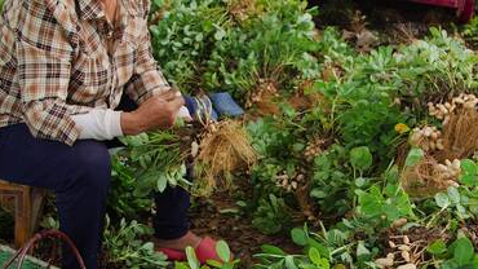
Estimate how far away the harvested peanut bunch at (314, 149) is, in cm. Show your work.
Endpoints: (324, 138), (305, 160)
True span ≈ 10.9 cm
Apparent span = √((324 - 305)² + (160 - 138)²) = 29 px
Focal length ≈ 860 px
Distance = focal length · true span / apparent span = 860 · 10.9 / 29 = 323.2 cm
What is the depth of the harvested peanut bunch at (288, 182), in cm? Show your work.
Endpoints: (275, 180), (305, 182)
True span ≈ 11.9 cm
Apparent span = √((305 - 275)² + (182 - 180)²) = 30 px
Distance = focal length · true span / apparent span = 860 · 11.9 / 30 = 341.1 cm
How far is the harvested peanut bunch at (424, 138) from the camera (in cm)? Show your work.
Endpoints: (408, 140), (443, 140)
True span ≈ 11.4 cm
Apparent span = 443 - 408 = 35 px
Distance = focal length · true span / apparent span = 860 · 11.4 / 35 = 280.1 cm
